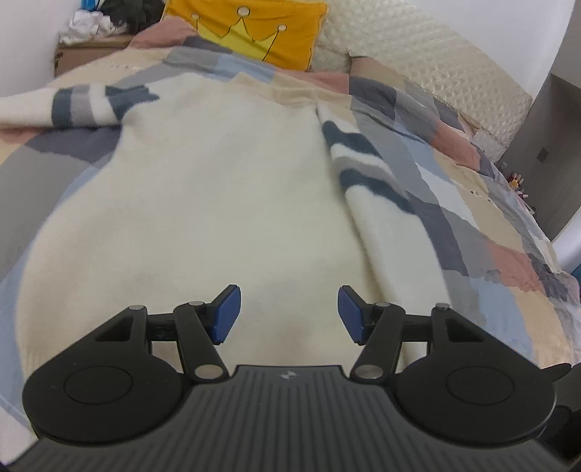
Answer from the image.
patchwork quilt (x, y): (429,120)
can see the bed: Yes
